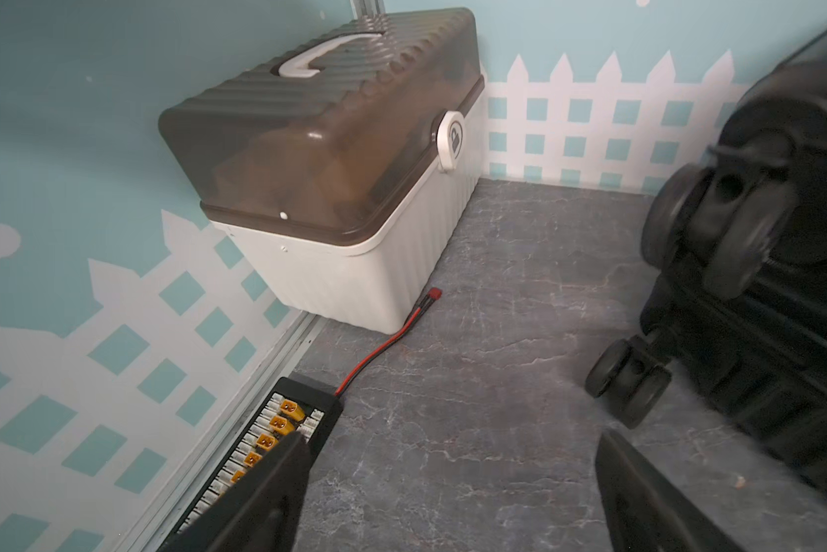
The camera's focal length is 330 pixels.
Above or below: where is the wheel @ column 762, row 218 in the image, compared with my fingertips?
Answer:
above
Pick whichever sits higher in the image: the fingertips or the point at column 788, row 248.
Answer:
the point at column 788, row 248
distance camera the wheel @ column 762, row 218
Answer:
14.5 cm
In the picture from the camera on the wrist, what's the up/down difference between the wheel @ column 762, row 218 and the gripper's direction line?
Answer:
4.0 cm up
